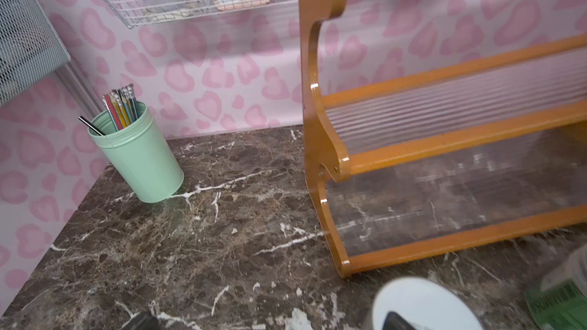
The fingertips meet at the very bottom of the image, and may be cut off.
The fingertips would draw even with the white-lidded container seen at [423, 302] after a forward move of 8 centimetres.
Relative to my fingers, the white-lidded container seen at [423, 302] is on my right.
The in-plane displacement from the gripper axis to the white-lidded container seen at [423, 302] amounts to 14 centimetres to the right and 8 centimetres down.
